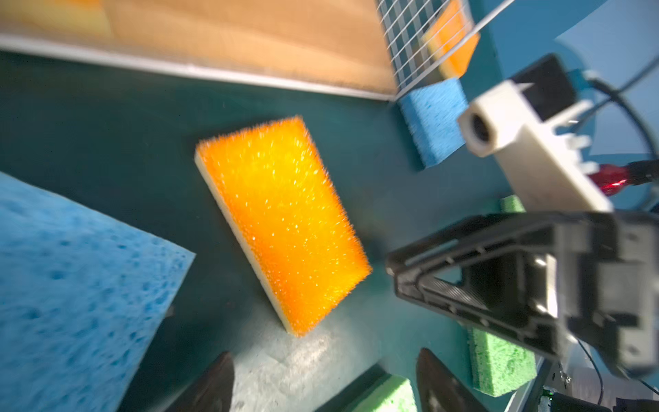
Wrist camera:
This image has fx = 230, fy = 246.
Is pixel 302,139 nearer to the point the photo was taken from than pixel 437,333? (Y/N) Y
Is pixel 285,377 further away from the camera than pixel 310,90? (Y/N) N
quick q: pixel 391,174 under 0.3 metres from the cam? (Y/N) Y
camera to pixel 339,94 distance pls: 0.202 metres
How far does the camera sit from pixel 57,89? 0.108 metres
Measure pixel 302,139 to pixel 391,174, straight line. 0.112 metres
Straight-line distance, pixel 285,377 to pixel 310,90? 0.193 metres
